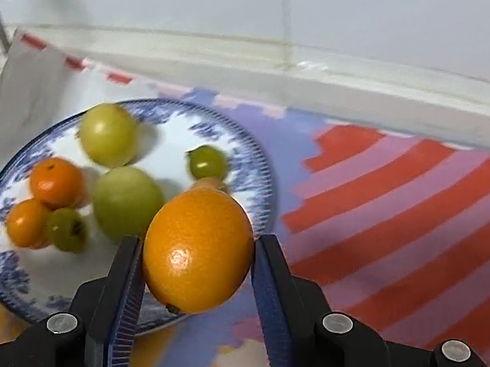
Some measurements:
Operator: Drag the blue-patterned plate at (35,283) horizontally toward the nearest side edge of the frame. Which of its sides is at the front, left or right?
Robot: left
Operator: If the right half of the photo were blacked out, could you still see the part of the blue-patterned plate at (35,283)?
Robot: yes
